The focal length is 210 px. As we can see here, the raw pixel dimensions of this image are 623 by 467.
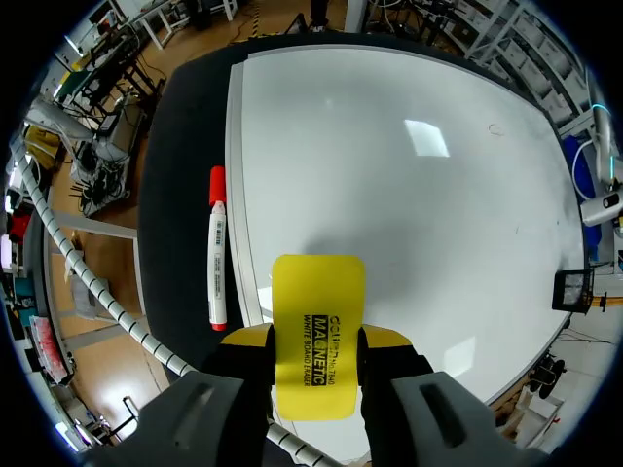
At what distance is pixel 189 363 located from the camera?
0.510ft

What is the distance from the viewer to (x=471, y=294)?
0.551 ft

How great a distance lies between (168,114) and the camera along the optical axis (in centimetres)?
18.6

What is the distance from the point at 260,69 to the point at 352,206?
221mm

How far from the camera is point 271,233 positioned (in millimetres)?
170

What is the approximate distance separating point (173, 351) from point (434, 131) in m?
0.384

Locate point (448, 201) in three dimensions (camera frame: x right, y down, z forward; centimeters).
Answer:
(13.6, -3.7, 17.8)

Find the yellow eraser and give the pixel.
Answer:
[318, 293]

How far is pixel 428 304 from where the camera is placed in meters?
0.166

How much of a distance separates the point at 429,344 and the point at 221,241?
0.221 metres

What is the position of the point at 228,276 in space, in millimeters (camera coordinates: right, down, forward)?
(-78, 34, 167)

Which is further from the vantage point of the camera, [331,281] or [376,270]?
[376,270]

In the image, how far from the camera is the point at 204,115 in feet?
0.605

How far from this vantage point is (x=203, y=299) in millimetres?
164

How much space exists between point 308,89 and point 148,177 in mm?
214

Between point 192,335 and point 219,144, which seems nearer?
point 192,335

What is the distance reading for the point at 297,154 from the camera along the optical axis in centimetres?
17.9

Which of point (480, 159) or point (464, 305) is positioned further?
point (480, 159)
